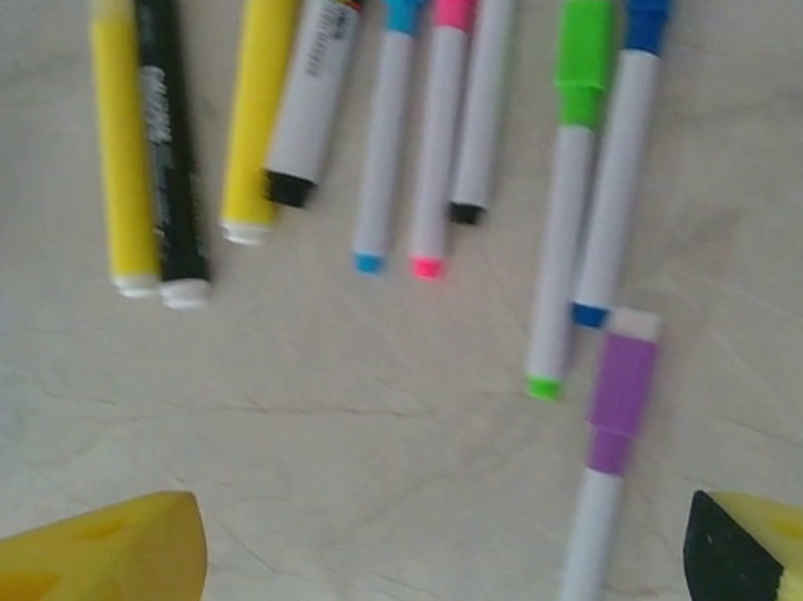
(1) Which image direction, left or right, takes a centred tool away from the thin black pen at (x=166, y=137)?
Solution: Right
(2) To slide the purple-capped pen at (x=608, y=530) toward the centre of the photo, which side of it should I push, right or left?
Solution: Right
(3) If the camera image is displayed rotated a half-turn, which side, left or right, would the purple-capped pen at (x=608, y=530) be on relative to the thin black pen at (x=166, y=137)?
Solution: Left
